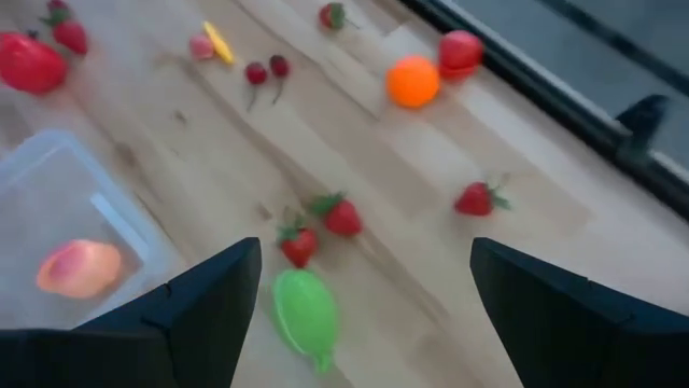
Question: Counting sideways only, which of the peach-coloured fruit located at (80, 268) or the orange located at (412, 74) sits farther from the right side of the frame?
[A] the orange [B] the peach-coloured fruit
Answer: [B]

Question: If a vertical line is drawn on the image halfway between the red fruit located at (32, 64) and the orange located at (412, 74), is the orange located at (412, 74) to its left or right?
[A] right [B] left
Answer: [A]

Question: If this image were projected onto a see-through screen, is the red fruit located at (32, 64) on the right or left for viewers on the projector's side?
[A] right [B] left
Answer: [B]

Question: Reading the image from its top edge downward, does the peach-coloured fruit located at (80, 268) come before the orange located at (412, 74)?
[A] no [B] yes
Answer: [A]

